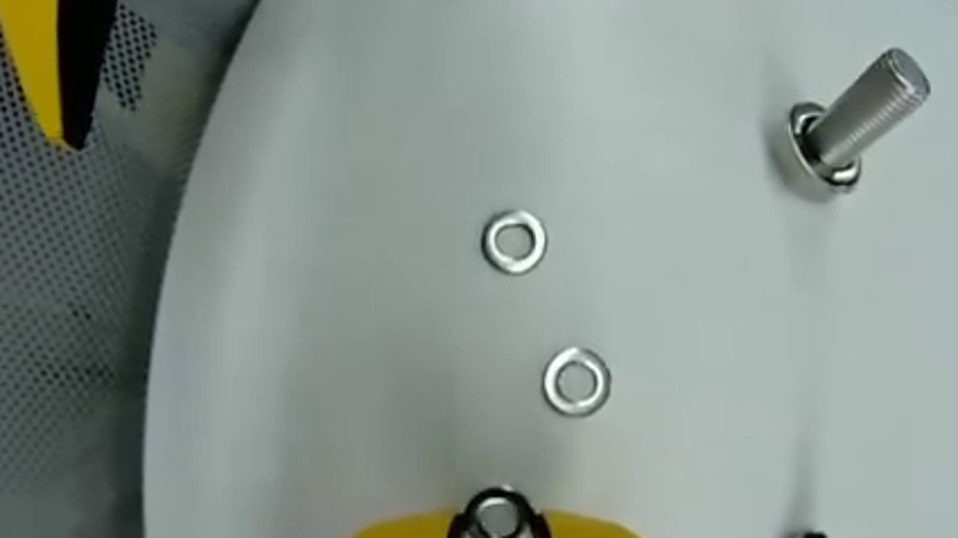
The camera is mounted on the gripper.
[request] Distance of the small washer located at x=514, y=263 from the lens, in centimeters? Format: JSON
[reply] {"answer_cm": 14.0}
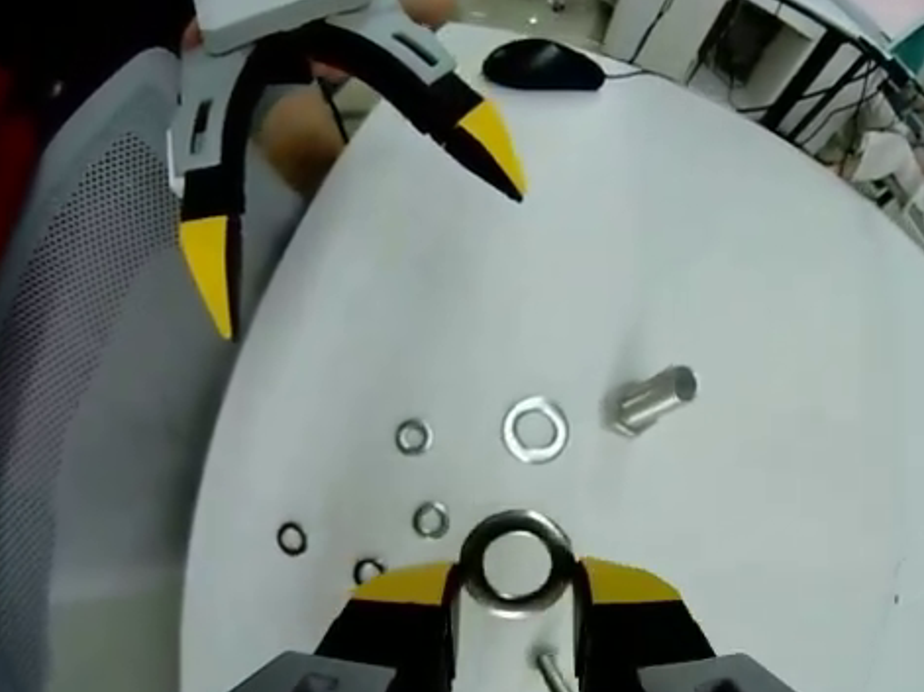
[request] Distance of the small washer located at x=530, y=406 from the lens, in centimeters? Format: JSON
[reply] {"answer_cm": 22.9}
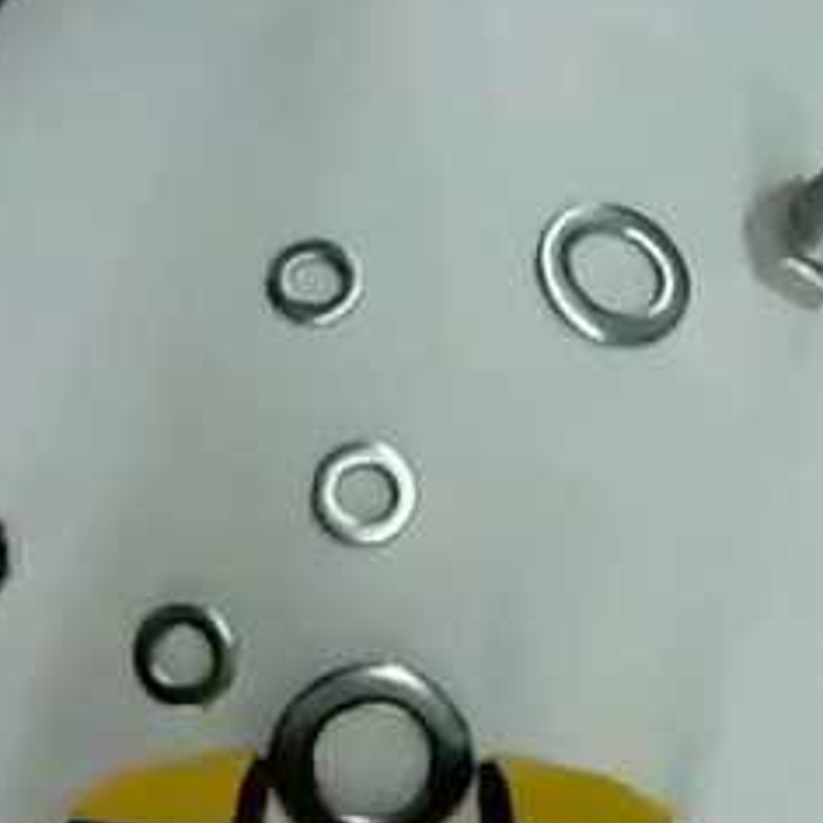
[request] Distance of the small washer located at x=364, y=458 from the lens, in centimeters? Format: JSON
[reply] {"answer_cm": 14.0}
